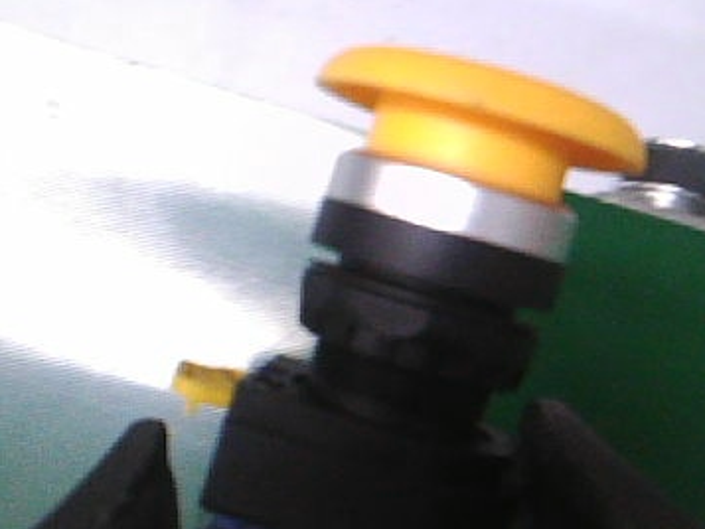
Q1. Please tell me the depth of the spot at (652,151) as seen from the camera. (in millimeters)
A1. 257 mm.

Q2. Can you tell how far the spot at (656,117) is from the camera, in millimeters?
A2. 302 mm.

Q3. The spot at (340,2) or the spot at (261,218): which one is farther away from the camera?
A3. The spot at (340,2).

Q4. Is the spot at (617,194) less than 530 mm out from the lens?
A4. Yes.

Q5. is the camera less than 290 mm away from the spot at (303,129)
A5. Yes.

